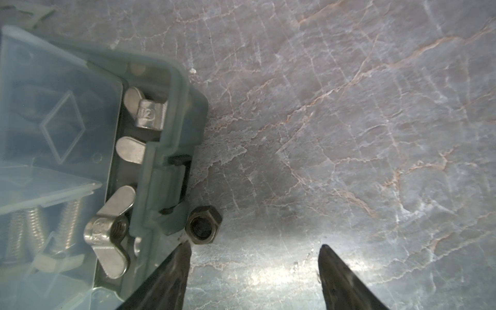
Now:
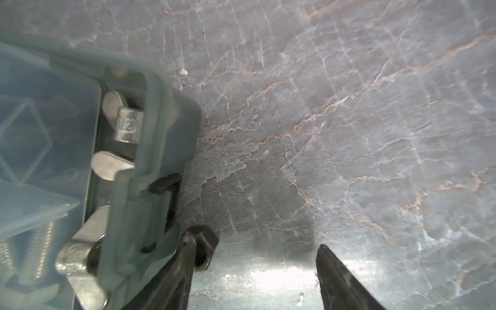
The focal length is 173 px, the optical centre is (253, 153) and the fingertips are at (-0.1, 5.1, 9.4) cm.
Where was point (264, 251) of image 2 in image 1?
[263, 225]
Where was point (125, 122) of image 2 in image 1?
[145, 111]
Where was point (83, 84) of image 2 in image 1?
[109, 81]
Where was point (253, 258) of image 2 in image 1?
[253, 231]
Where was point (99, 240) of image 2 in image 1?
[120, 215]
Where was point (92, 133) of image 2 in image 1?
[114, 123]
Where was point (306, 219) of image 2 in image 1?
[299, 196]
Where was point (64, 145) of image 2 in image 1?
[92, 133]
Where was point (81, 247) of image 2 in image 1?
[105, 221]
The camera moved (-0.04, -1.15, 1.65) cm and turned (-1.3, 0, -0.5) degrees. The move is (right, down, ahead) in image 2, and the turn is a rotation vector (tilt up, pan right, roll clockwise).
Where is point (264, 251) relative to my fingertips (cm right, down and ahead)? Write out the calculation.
In image 1: (263, 225)
Lens distortion: small
With the camera's turn undone = (263, 225) rotated by (1.3, 0, 0.5) degrees = (262, 221)
Parallax in y = 221 - 251 = -30 px
Pixels from centre = 221 - 153 = 68 px
Depth = (focal length * move down - pixels from centre * move ahead) / parallax = (173 * (-1.15) - 68 * 1.65) / (-30) = (-198.95 - 112.2) / (-30) = -311.15 / (-30) = 10.4 cm
Right of the camera ~ 0.7 cm
Down from the camera ~ 5.5 cm
From the fingertips = (right, down, depth) - fingertips = (0.7, 5.5, 10.4) - (-0.1, 5.1, 9.4) = (0.8, 0.4, 1.0) cm
Between the fingers? maybe
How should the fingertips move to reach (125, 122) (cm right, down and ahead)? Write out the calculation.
In image 1: (145, 111)
Lens distortion: small
With the camera's turn undone = (145, 111) rotated by (1.3, 0, 0.5) degrees = (145, 106)
Parallax in x = 145 - 125 = 20 px
Pixels from centre = 145 - 253 = -108 px
Depth = (focal length * move right - pixels from centre * move ahead) / parallax = (173 * (-0.04) - (-108) * 1.65) / 20 = (-6.92 - (-178.2)) / 20 = 171.28 / 20 = 8.6 cm
Right of the camera ~ -6.4 cm
Down from the camera ~ -1.4 cm
From the fingertips = (right, down, depth) - fingertips = (-6.4, -1.4, 8.6) - (-0.1, 5.1, 9.4) = (-6.3, -6.5, -0.8) cm
Between the fingers? no
